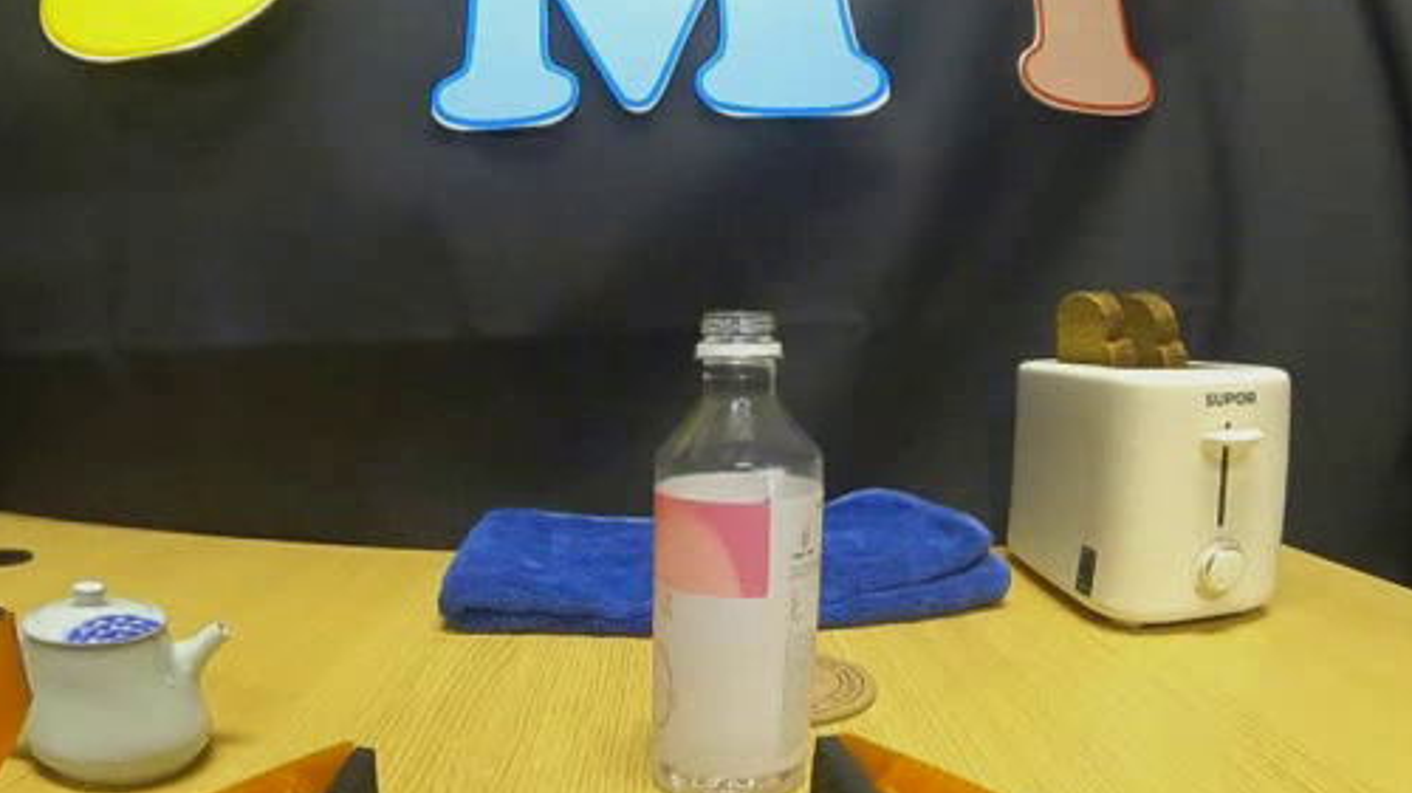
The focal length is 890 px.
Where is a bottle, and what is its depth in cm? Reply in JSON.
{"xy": [738, 458], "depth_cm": 28.4}
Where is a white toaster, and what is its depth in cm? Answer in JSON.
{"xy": [1153, 444], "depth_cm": 41.5}
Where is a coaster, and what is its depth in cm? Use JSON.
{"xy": [840, 684], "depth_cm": 39.1}
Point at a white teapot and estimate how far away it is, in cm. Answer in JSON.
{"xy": [111, 670], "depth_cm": 27.3}
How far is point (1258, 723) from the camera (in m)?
0.28
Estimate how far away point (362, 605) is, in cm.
53.7
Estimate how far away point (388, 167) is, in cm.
67.0
